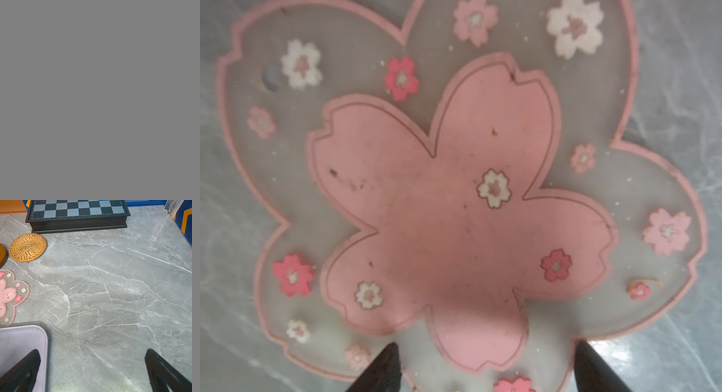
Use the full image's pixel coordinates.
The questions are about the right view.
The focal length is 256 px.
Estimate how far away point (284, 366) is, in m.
0.103
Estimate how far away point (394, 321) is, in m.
0.092
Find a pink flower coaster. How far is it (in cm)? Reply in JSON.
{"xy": [447, 209], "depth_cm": 8.1}
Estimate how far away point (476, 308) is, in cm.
8.9
